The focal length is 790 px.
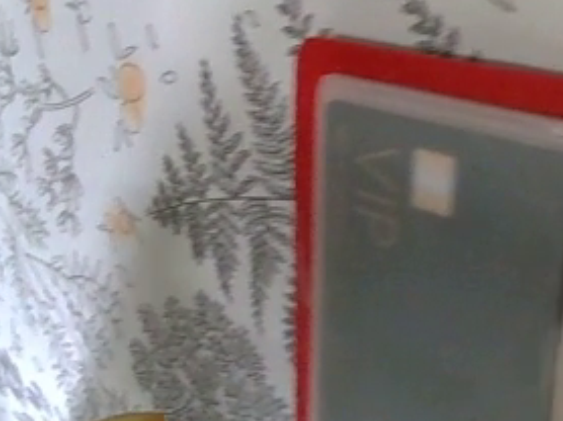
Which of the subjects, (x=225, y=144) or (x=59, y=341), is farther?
(x=59, y=341)

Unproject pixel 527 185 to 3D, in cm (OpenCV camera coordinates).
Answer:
(3.9, -0.4, 12.3)

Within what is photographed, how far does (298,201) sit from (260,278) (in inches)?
1.37

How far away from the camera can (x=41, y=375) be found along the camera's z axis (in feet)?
1.043

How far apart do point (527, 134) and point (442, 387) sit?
52 mm

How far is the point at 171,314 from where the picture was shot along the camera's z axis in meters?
0.234

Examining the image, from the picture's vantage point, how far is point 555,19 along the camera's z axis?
0.399ft

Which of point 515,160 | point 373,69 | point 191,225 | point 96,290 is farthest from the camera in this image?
point 96,290

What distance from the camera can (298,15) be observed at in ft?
0.549

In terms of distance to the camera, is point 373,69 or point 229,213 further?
point 229,213

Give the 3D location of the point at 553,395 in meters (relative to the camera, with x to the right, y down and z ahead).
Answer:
(0.045, 0.030, 0.128)

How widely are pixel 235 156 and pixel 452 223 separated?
74mm

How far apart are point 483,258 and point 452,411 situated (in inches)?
1.25

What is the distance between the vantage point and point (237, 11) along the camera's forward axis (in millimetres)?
182

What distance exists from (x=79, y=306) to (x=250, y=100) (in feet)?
0.409

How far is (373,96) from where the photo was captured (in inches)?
5.63

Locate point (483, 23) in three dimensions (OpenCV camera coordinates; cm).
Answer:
(3.5, -3.2, 13.2)

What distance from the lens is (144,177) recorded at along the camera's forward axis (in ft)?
0.751

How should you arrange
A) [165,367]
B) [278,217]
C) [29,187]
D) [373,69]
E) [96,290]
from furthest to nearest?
[29,187]
[96,290]
[165,367]
[278,217]
[373,69]

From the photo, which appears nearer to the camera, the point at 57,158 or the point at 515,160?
the point at 515,160

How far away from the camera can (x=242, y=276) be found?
0.203m

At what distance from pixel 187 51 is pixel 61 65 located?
2.76 inches

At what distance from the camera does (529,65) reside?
12.8cm
